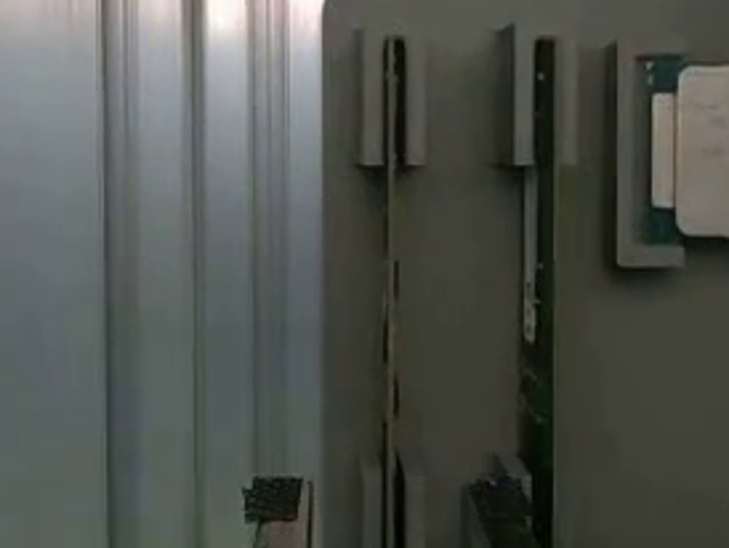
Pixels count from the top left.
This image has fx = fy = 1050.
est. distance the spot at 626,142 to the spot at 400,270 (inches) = 2.6
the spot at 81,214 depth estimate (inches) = 10.9
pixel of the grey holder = 666,418
